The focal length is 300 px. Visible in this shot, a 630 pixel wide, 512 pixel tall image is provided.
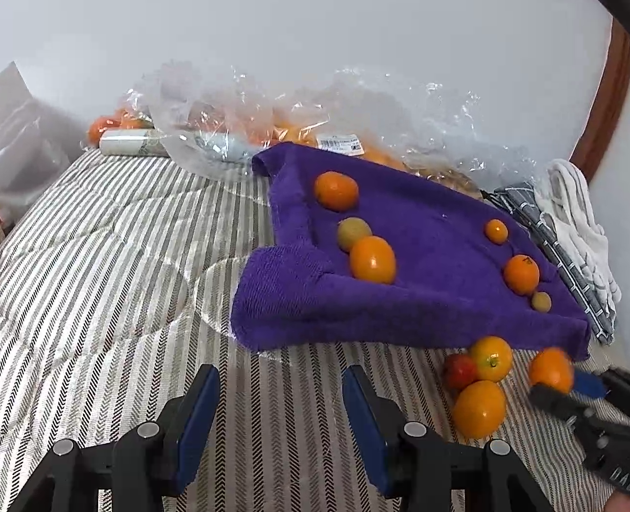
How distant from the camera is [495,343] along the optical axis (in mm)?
160

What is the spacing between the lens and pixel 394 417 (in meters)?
0.079

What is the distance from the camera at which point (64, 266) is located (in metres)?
0.146

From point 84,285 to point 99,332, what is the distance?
0.040m

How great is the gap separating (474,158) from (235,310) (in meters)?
0.409

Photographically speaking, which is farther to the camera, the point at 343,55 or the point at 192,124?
the point at 343,55

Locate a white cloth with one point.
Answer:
(579, 229)

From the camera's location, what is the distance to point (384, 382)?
152 millimetres

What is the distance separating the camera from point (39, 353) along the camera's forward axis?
0.325 ft

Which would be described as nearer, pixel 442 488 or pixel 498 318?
pixel 442 488

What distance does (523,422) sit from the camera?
0.494 feet

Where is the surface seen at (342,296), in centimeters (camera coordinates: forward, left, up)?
(14.4, -1.3, -1.9)

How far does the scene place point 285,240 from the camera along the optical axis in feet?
0.557

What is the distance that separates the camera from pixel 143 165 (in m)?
0.266

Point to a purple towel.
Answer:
(409, 268)

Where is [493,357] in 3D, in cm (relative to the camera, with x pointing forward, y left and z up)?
(15.4, -11.2, -5.8)

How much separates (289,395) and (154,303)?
90mm

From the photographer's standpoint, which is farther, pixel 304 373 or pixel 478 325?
pixel 478 325

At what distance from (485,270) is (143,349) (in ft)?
1.008
